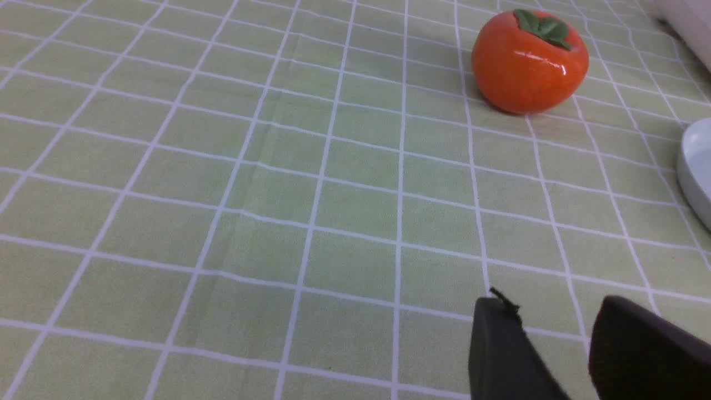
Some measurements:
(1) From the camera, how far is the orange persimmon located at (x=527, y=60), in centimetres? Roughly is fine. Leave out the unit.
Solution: 32
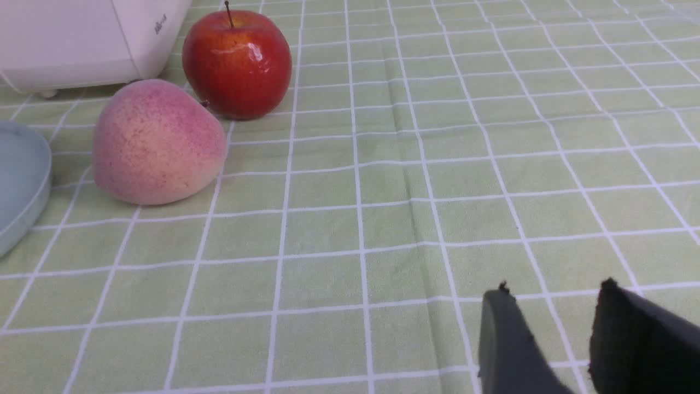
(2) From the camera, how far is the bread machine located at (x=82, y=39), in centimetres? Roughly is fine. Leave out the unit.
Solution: 38
